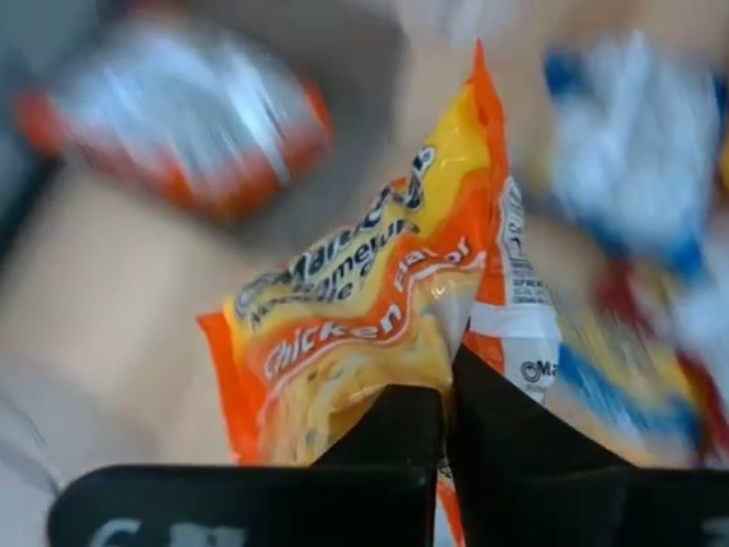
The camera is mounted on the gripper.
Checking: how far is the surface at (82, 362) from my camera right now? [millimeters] 314 mm
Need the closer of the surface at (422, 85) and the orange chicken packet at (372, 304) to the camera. the orange chicken packet at (372, 304)
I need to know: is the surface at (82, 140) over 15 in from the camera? no
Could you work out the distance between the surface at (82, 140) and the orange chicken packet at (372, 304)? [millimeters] 248 mm
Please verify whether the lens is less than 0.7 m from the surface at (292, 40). yes
